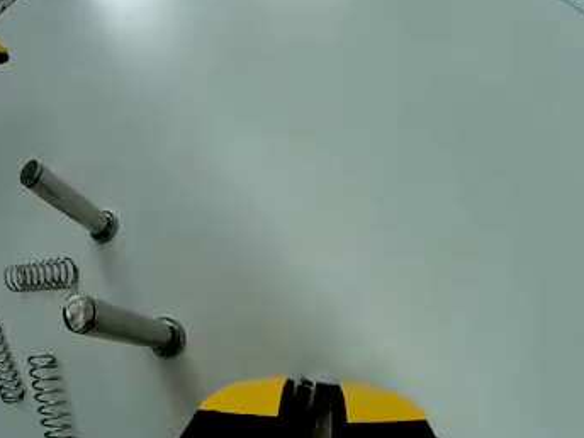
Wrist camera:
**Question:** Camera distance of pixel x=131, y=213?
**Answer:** Estimated at 16.8 cm.

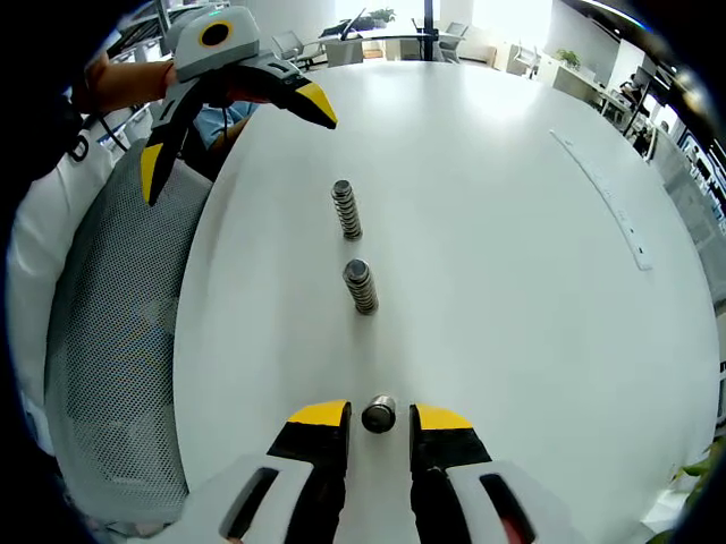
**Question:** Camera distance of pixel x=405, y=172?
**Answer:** Estimated at 23.2 cm.

